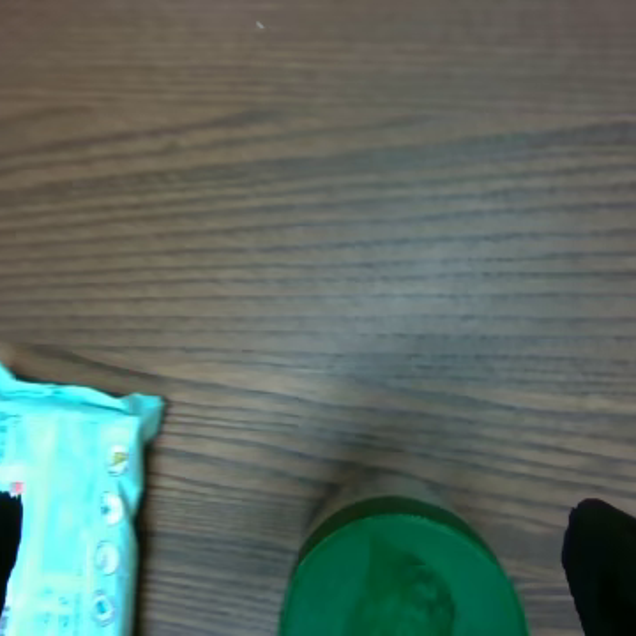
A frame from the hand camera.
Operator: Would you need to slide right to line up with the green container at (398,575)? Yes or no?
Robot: yes
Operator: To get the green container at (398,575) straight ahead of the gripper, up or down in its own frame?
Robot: down
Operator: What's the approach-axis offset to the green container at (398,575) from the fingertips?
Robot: around 3.0 cm
